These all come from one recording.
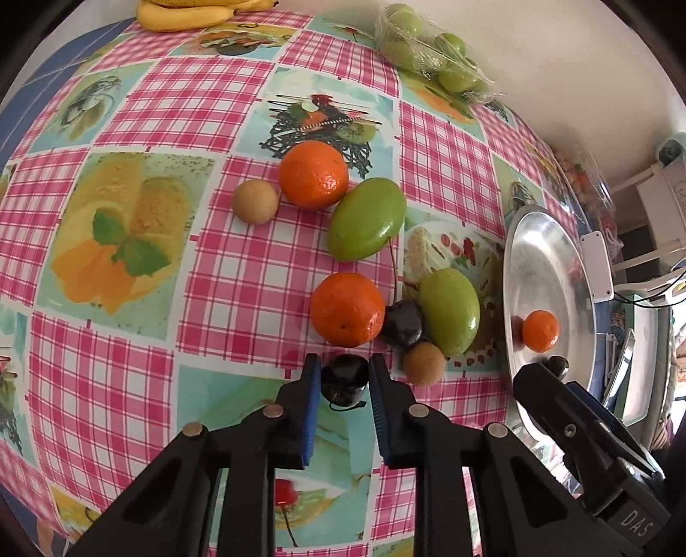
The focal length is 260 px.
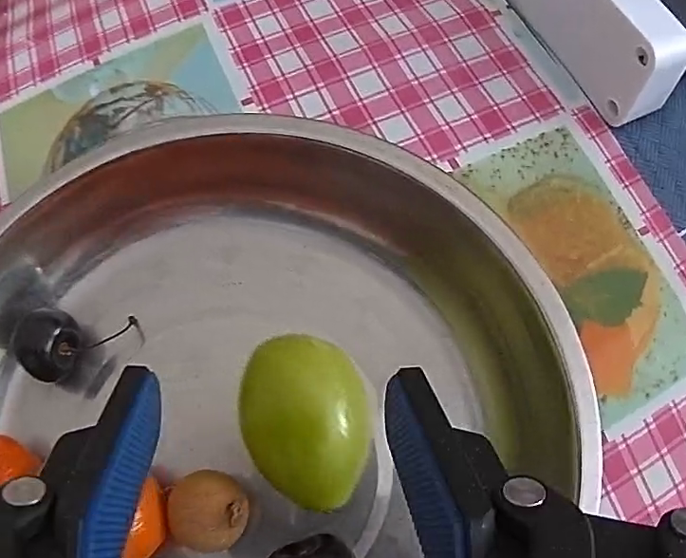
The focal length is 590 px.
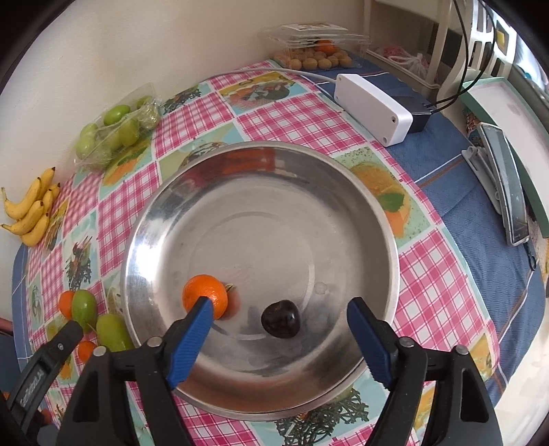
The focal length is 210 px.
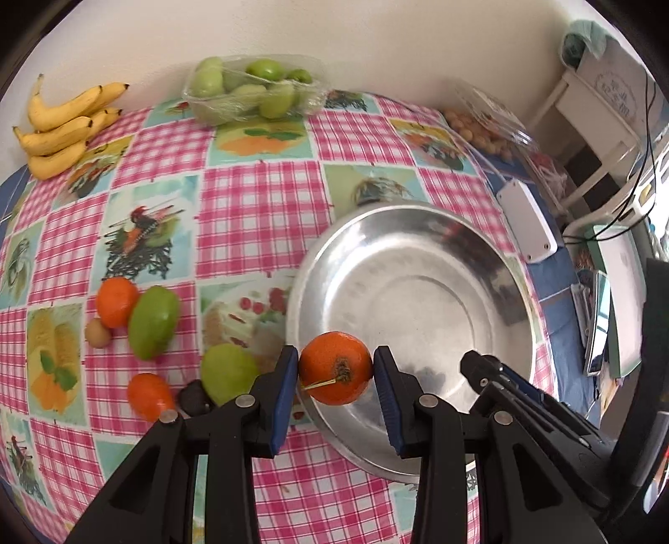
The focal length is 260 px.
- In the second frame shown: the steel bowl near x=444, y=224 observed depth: 18.9 centimeters.
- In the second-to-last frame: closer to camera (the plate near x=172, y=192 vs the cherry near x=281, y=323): The cherry.
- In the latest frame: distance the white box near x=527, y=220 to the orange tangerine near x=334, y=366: 32.6 centimeters.
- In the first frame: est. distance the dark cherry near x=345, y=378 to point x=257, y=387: 4.6 centimeters.
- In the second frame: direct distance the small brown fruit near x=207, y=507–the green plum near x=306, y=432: 4.0 centimeters.
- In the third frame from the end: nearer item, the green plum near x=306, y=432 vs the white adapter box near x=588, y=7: The green plum.
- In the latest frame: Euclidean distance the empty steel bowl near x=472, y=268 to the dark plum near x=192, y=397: 27.0 centimeters.
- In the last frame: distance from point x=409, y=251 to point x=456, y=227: 5.4 centimeters.
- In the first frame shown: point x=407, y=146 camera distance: 19.1 centimeters.
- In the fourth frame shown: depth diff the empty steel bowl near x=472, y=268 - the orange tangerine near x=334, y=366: 12.5 centimeters.
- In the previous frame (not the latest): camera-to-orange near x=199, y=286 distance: 14.3 centimeters.
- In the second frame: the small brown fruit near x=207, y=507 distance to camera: 16.1 centimeters.
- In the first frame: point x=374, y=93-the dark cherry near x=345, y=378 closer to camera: The dark cherry near x=345, y=378.
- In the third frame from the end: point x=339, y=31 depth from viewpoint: 25.2 centimeters.
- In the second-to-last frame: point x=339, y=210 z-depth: 17.6 centimeters.
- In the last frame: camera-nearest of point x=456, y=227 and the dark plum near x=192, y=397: The dark plum near x=192, y=397.
